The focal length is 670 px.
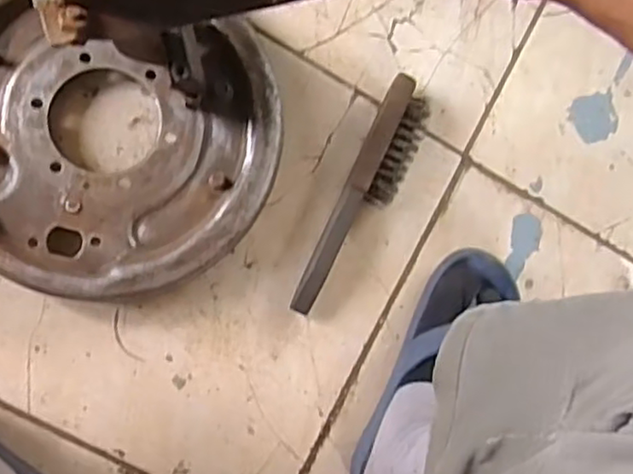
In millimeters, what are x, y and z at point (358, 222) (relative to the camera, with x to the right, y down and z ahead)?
(39, -14, 630)

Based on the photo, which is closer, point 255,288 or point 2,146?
point 2,146

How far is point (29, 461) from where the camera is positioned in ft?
1.86

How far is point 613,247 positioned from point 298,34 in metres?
0.39

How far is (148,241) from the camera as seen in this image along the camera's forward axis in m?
0.57

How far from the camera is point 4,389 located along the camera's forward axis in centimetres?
56.9

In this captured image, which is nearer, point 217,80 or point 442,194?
point 217,80

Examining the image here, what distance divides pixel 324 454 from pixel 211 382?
0.13 m

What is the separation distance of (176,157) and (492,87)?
0.32 meters

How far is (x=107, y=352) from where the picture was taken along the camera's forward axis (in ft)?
1.93

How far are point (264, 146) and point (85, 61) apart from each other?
170mm

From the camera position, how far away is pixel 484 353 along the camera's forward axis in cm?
46.6

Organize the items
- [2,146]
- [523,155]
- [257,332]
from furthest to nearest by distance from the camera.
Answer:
[523,155]
[257,332]
[2,146]

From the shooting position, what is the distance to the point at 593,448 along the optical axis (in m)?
0.29

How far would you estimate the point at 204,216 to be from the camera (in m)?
0.58

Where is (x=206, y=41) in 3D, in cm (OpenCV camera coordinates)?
(-9.6, -17.0, 58.4)

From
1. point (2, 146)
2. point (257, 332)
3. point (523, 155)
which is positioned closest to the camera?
point (2, 146)

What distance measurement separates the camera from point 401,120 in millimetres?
627

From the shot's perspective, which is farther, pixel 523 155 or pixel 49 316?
pixel 523 155

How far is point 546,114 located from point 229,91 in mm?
325

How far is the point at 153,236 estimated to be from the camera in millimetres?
573

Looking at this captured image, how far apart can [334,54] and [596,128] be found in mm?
279

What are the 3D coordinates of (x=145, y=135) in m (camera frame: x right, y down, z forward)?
(-0.154, -0.091, 0.602)
